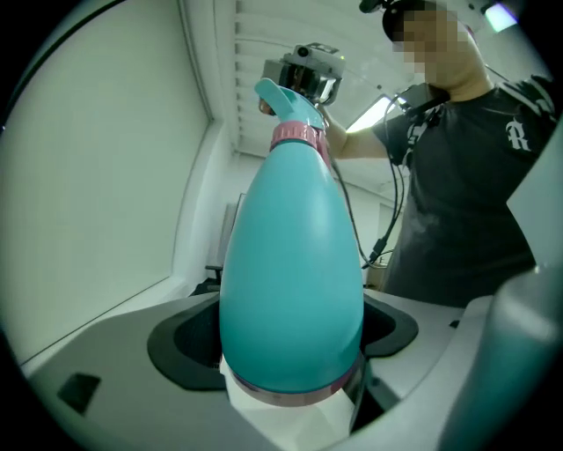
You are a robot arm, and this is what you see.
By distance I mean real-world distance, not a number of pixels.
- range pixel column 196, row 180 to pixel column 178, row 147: 50.0 cm
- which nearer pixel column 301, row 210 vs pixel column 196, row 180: pixel column 301, row 210
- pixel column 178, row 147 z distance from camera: 107.9 cm
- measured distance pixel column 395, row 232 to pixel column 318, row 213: 468.2 cm
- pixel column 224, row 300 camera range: 6.7 cm
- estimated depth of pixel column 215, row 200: 223.1 cm
